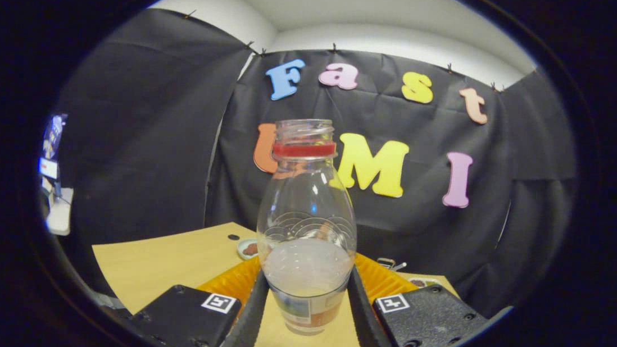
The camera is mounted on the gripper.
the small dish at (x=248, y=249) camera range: 649 mm
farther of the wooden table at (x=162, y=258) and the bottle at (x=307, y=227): The wooden table
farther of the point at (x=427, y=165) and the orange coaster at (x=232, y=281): The point at (x=427, y=165)
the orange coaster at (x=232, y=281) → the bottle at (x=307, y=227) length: 65 mm
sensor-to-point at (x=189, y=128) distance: 959 mm
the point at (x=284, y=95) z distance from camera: 1085 mm
